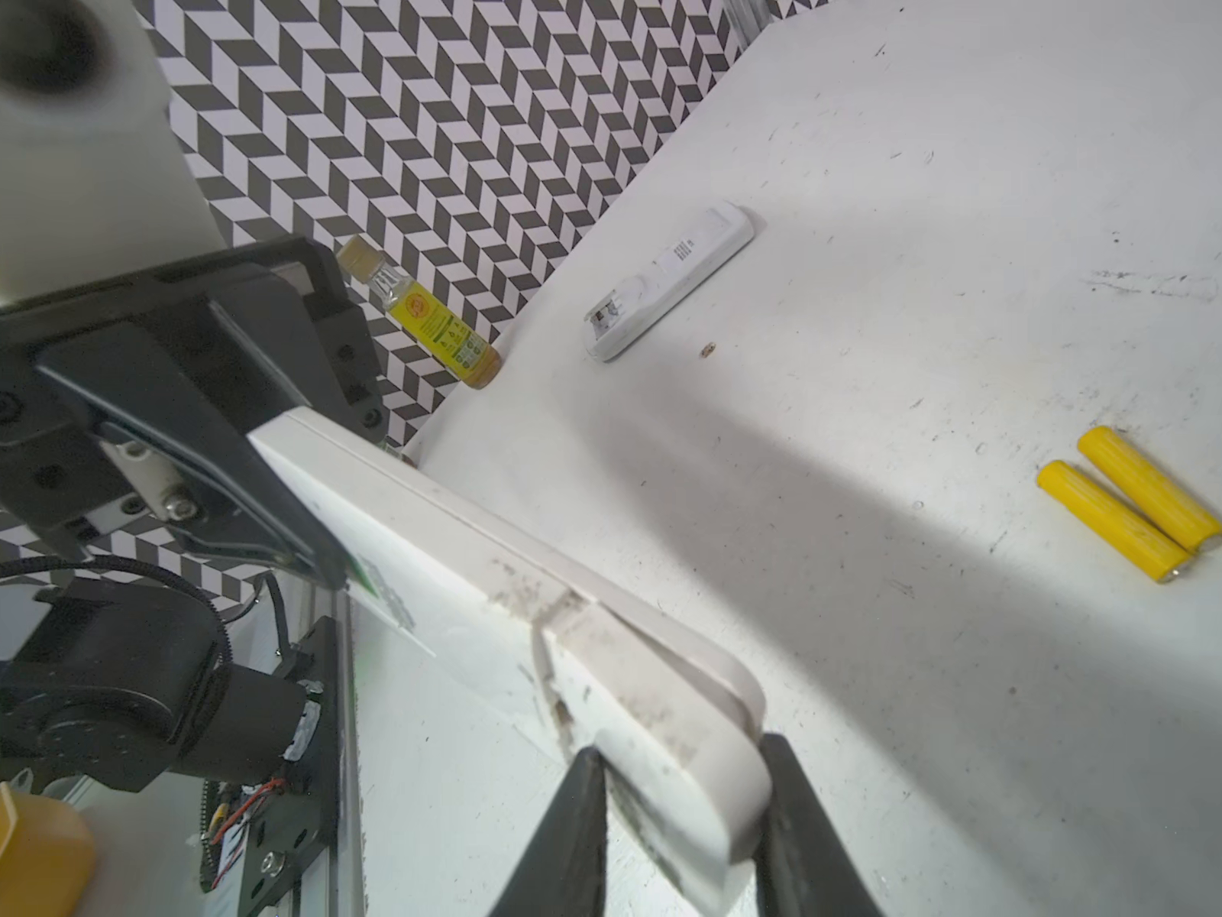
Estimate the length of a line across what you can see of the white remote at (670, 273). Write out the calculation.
True size: about 14.8 cm
Opposite edges: (585, 346), (743, 212)
Apparent size = sqrt((743 - 585)^2 + (346 - 212)^2) = 207 px
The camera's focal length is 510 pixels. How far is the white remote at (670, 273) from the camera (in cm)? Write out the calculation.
Distance = focal length * true size / apparent size = 510 * 14.8 / 207 = 36.5 cm
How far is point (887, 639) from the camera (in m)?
0.177
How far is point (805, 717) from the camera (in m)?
0.179
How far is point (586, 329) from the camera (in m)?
0.410
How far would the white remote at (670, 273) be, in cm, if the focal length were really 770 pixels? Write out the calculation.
Distance = focal length * true size / apparent size = 770 * 14.8 / 207 = 55.1 cm
